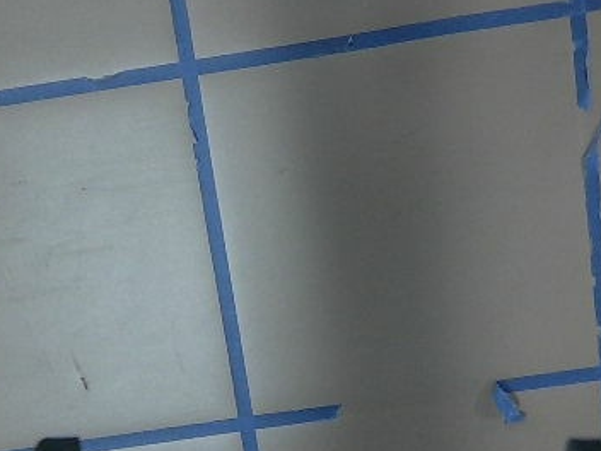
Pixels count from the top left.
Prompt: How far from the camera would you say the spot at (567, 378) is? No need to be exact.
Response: Estimated at 543 millimeters.

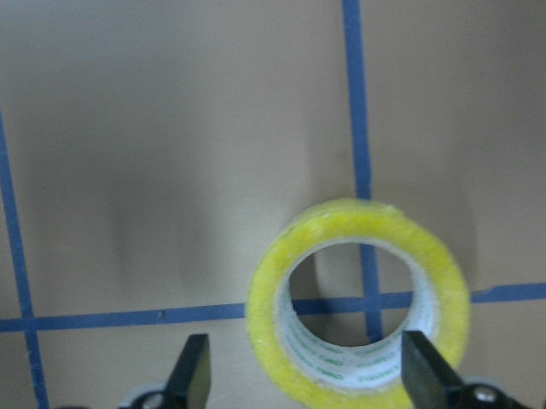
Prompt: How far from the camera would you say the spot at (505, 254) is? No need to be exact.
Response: Estimated at 234 millimeters.

